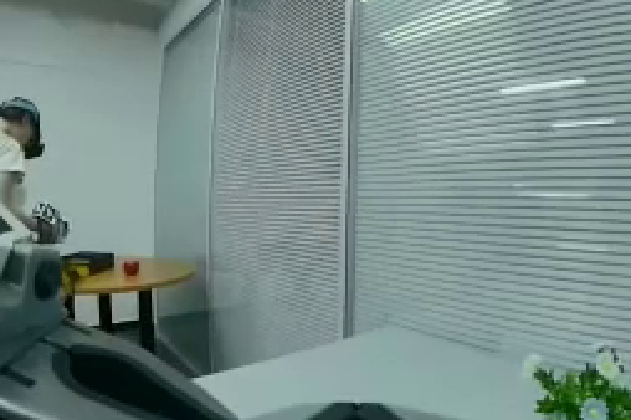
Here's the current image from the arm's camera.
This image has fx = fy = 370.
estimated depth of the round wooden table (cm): 177.0
